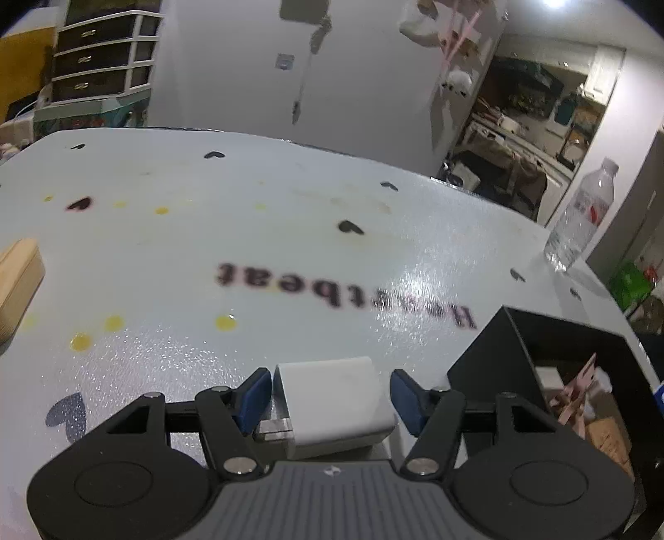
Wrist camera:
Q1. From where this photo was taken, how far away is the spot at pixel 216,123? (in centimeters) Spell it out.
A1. eighty-nine centimetres

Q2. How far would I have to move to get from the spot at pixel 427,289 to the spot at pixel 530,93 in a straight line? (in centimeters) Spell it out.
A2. three hundred thirty-four centimetres

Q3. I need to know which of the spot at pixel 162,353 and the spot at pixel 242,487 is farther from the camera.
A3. the spot at pixel 162,353

